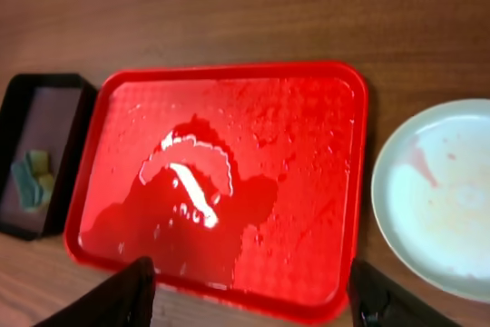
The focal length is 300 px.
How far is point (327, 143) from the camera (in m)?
0.350
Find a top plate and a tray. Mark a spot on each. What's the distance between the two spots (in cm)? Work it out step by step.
Top plate: pixel (467, 200), depth ≈ 28.6 cm
Tray: pixel (235, 173), depth ≈ 37.9 cm
Offset in the image plane ≈ 23.4 cm
Depth offset = 37.9 − 28.6 = 9.3 cm
Distance = √(offset in the image plane² + depth offset²) = √(23.4² + 9.3²) = 25.2 cm
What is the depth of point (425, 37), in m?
0.344
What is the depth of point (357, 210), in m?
0.315
